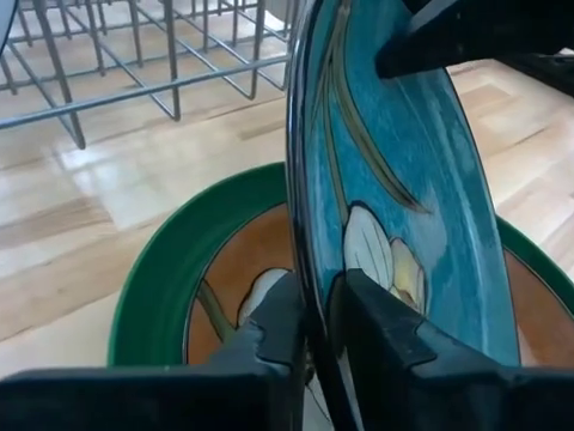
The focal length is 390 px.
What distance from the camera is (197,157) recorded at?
0.307 m

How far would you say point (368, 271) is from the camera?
12.3 centimetres

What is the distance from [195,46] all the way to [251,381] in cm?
45.5

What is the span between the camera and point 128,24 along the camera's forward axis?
447 millimetres

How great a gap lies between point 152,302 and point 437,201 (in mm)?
136

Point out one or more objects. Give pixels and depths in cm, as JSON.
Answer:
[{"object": "cream flower", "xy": [368, 247], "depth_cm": 12.6}, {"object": "brown plate", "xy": [226, 269], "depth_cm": 20.9}]

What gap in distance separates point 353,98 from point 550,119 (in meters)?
0.384

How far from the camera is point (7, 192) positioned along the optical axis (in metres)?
0.261

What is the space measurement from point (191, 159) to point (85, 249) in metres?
0.105

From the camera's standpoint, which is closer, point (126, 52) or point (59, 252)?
point (59, 252)

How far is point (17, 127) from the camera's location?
1.005 ft

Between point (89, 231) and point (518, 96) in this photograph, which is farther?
point (518, 96)

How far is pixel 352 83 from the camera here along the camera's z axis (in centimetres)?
13.4

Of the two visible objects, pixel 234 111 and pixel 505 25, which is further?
pixel 234 111

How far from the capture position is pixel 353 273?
103 millimetres

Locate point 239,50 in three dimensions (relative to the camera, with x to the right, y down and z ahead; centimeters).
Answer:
(-5.3, -18.4, 43.4)

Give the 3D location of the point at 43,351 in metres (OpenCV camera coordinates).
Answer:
(-0.123, 0.069, 0.194)

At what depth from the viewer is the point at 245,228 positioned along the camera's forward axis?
0.225 m
